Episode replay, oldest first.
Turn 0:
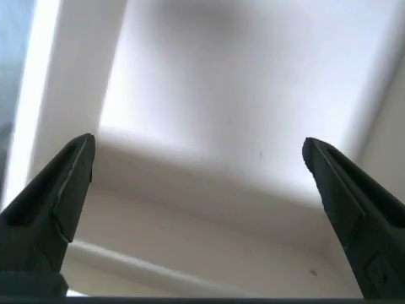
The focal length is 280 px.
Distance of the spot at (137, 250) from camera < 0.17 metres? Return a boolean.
False
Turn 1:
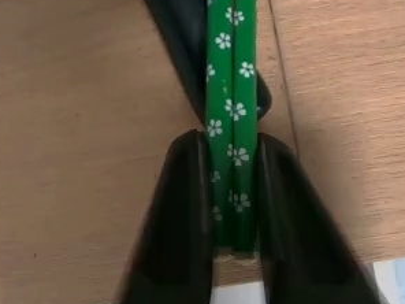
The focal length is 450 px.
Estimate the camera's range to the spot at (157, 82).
0.163 metres
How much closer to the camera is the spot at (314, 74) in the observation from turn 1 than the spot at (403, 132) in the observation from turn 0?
0.139 metres
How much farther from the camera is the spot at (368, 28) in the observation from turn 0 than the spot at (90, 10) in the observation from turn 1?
0.179 metres
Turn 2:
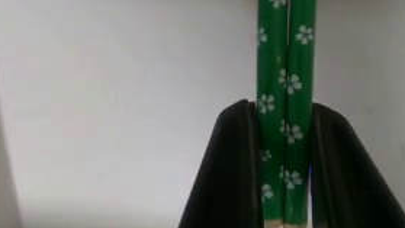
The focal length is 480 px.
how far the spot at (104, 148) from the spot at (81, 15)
0.055 metres
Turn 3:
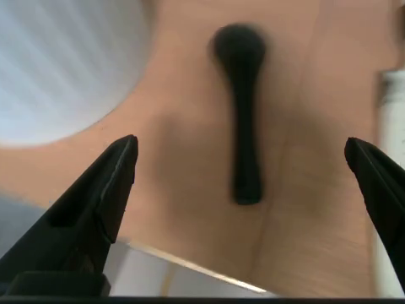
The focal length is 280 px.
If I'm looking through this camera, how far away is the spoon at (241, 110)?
0.217 metres
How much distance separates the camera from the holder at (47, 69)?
0.164 metres
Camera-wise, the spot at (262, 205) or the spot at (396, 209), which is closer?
The spot at (396, 209)
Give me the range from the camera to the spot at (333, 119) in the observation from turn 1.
0.158 metres
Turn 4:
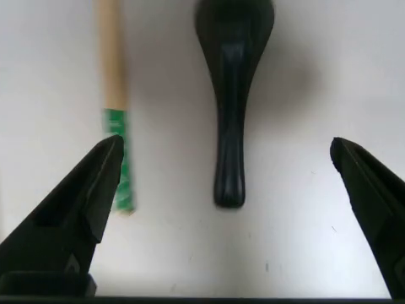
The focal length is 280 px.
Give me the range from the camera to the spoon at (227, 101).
0.161 metres
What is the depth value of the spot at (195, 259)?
0.211 metres
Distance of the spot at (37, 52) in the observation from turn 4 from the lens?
0.193 metres
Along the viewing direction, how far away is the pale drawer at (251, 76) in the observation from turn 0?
0.344 metres
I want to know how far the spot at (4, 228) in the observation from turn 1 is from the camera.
0.158 metres
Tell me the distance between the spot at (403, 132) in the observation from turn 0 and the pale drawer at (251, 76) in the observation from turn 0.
0.171 metres
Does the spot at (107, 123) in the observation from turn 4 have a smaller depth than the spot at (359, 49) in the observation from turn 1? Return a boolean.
False
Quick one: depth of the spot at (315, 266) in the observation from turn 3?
0.194 metres
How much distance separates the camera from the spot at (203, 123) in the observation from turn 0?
0.349 metres
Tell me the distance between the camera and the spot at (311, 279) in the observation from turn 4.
0.204 metres
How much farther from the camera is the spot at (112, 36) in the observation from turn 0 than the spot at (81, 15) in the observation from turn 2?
0.137 metres
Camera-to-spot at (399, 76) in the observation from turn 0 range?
0.332 metres
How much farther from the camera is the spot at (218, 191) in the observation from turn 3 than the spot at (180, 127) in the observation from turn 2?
0.029 metres
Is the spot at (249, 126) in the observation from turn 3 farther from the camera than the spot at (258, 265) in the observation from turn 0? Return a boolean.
False
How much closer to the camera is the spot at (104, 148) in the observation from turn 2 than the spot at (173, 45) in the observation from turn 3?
0.070 metres
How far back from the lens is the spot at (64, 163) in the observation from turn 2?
0.205 metres
